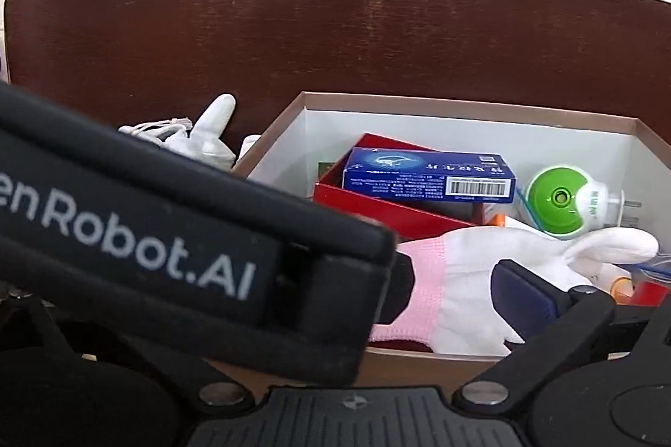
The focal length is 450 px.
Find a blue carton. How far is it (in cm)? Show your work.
Pixel: (413, 175)
Edges: (343, 171), (514, 180)
Span in pixels = sqrt((514 - 343)**2 + (180 - 171)**2) = 171 px
Physical span ~ 10.9 cm
Depth = focal length * physical span / span in pixels = 450 * 10.9 / 171 = 28.7 cm
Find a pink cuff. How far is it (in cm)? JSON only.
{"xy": [417, 323], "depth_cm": 18.0}
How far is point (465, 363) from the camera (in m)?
0.125
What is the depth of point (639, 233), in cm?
19.5
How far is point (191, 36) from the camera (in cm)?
38.6
